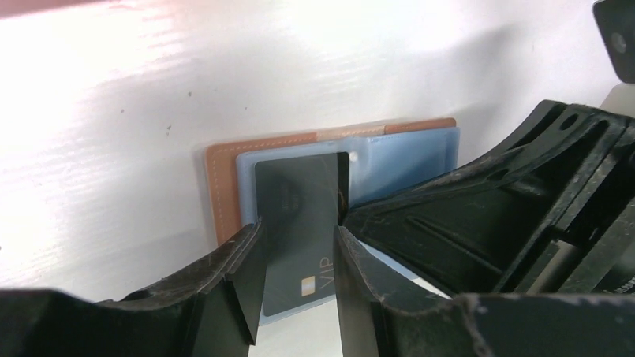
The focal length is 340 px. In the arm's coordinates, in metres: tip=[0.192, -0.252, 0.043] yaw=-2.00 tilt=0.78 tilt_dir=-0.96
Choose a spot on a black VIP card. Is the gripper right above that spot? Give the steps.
Black VIP card: pixel (300, 183)
Where the gripper would land: (273, 212)
Gap right in the image ≈ 0.015 m
Gap up in the image ≈ 0.013 m
Image right, in the arm's axes = (cos(yaw), sin(yaw)) = (cos(-2.00), sin(-2.00)) = (-0.416, -0.909)
Image up, in the arm's axes = (-sin(yaw), cos(yaw)) = (0.909, -0.416)
Move = gap right * image right + gap up * image up = 0.015 * (-0.416, -0.909) + 0.013 * (0.909, -0.416) = (0.006, -0.019) m
New position = tip + move = (0.192, -0.252) + (0.006, -0.019) = (0.198, -0.271) m
Distance to move = sqrt(0.006^2 + (-0.019)^2) = 0.01992 m
Lined up (within 0.02 m)? 0.01992 < 0.02, so yes
